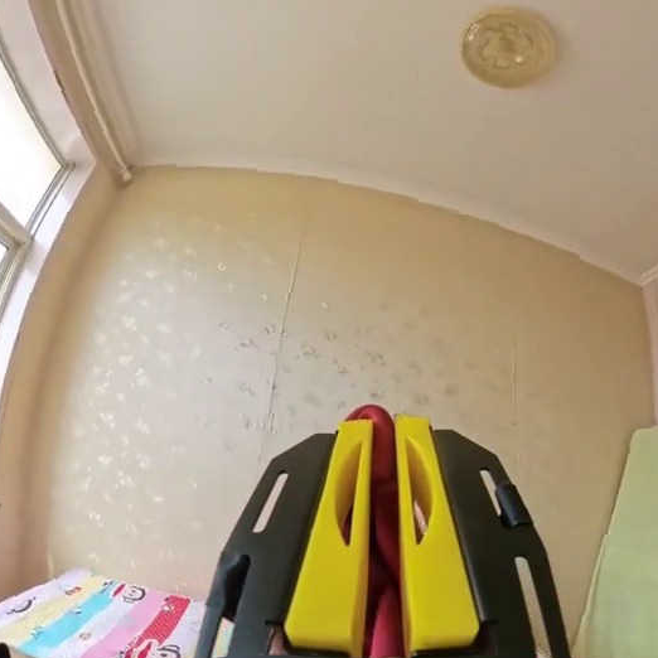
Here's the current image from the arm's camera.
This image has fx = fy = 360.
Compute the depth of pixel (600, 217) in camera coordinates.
Around 179 cm.
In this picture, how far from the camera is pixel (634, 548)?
Around 116 cm.
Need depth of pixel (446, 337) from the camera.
Around 190 cm.
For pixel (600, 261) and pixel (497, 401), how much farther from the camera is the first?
Around 33 cm.
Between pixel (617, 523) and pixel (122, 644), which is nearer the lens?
Pixel (122, 644).
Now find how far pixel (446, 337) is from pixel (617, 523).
Around 149 cm.
